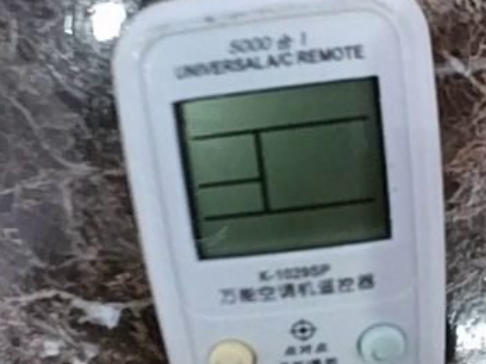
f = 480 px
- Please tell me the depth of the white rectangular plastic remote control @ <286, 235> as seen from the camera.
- 0.073 meters from the camera.
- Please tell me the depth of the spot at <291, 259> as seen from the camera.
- 0.073 meters from the camera.
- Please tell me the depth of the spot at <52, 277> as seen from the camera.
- 0.103 meters from the camera.
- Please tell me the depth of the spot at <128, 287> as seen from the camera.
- 0.101 meters from the camera.
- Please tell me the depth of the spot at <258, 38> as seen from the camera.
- 0.067 meters from the camera.
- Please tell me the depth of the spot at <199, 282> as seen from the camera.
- 0.076 meters from the camera.
